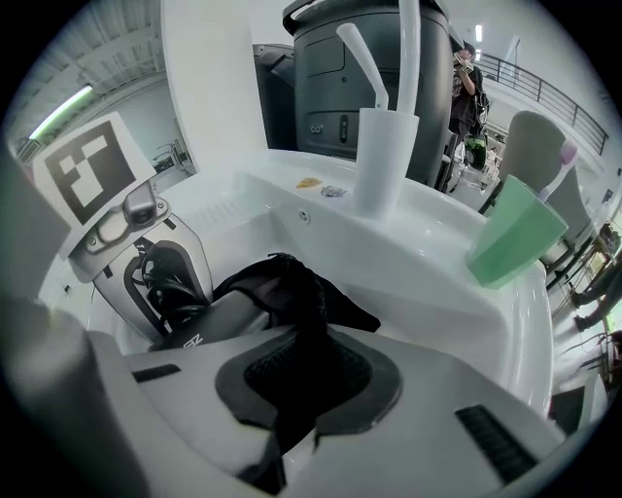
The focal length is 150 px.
Query: So how far away from us is the white faucet at pixel 384,146 in this picture?
Result: 4.2 inches
Query: i need the depth for point 433,342
Result: 5.5 inches
Query: Check whether point 205,304 lies at a greater depth than point 347,177.
Result: no
Query: depth of point 430,161
Result: 12.8 inches
Query: Which one's further back, point 401,319 or point 426,269?
Result: point 401,319
Query: How far are point 426,269 and point 394,322 from each other?
Result: 4.1 inches
